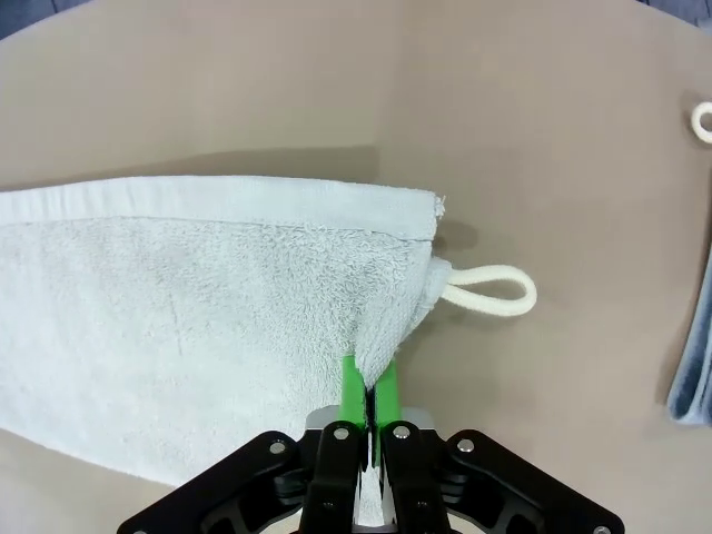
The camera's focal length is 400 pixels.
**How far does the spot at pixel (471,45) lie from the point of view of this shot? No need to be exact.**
It's about 142 millimeters away.

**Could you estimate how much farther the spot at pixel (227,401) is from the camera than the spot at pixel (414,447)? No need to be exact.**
75 millimeters behind.

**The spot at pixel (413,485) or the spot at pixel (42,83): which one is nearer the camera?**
The closer one is the spot at pixel (413,485).

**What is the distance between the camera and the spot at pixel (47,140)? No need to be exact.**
Maybe 158 millimeters.

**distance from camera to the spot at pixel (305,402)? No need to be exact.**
Maybe 161 millimeters.

